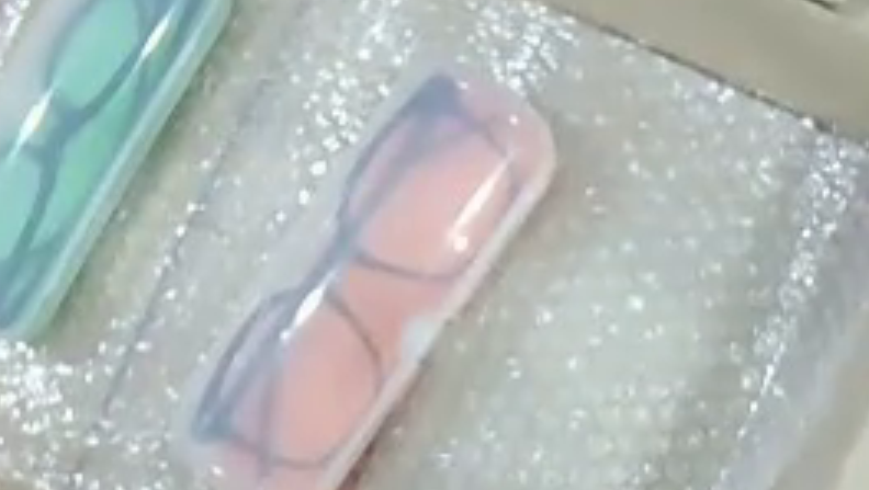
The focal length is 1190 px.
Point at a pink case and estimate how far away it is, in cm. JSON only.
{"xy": [373, 294], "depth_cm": 40.9}
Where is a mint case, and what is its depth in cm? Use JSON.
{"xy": [77, 133], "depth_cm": 42.4}
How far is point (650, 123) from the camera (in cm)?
39.9
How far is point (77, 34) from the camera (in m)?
0.43
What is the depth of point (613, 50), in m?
0.40
